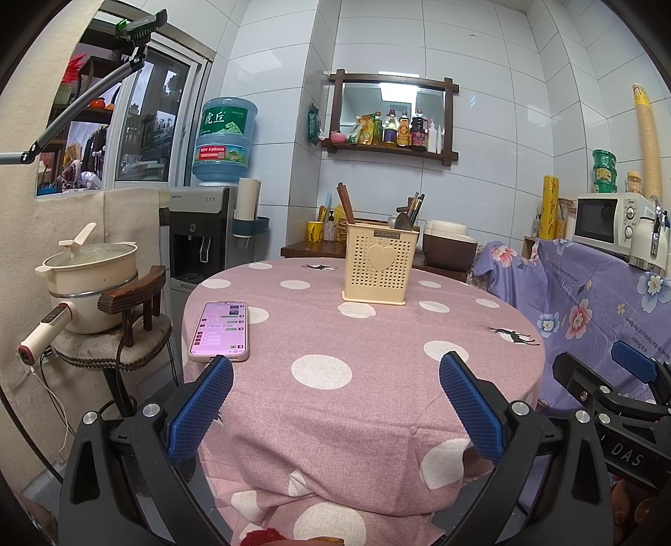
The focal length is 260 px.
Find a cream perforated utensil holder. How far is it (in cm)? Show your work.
Pixel: (381, 264)
Edges: (345, 261), (411, 267)
Apparent size = √((411 − 345)² + (267 − 261)²) = 66 px
True size ≈ 13.3 cm
Depth = focal length × true size / apparent size = 260 × 13.3 / 66 = 52.4 cm
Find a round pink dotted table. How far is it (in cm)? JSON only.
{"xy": [368, 361], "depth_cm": 31.4}
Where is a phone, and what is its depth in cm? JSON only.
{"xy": [220, 330], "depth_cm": 32.2}
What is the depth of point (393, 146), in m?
1.224
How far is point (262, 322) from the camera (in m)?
0.391
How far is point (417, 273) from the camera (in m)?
0.847
